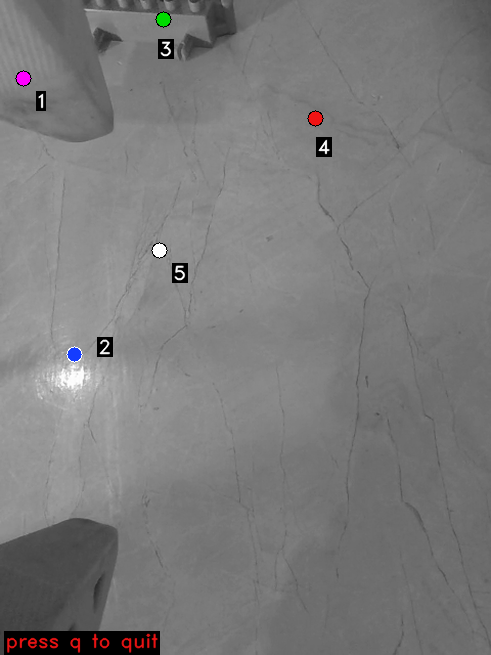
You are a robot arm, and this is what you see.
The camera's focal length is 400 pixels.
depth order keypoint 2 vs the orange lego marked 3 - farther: orange lego marked 3
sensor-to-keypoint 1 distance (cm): 7.1
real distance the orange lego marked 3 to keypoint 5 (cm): 15.2
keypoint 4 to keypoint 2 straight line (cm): 17.9
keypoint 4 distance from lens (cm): 22.1
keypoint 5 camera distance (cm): 20.7
